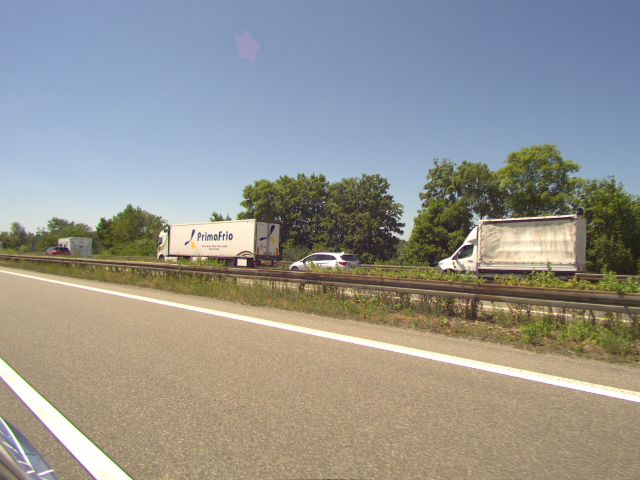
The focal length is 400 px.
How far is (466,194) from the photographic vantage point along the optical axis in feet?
103

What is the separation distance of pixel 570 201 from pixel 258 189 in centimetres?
3181

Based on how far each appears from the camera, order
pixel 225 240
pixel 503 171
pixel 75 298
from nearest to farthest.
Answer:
pixel 75 298, pixel 503 171, pixel 225 240

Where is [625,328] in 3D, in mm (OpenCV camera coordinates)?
(4603, 1296, 5912)

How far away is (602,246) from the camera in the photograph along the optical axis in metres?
16.5

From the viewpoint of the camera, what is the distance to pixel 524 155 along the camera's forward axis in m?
30.6

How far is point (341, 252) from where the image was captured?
38136 millimetres

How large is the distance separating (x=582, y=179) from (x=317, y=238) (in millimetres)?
24472

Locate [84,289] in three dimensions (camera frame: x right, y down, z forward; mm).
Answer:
(-8307, 1690, 14305)

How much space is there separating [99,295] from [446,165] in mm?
29783

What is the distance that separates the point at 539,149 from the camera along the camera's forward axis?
30.0 meters

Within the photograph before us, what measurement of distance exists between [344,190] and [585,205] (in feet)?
71.8

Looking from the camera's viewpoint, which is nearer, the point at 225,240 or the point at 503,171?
the point at 503,171

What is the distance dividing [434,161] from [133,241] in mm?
64585

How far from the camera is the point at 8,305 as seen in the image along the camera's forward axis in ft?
34.2

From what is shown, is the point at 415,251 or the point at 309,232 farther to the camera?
the point at 309,232

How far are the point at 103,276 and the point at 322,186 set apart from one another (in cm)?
2874

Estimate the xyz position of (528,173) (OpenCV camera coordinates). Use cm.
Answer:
(1531, -475, 2892)

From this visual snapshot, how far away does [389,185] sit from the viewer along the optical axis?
40.0 meters

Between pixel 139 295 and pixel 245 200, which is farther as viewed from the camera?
pixel 245 200

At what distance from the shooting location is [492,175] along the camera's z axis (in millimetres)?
31475

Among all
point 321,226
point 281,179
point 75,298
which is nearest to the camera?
point 75,298

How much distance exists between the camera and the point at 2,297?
11.9 metres
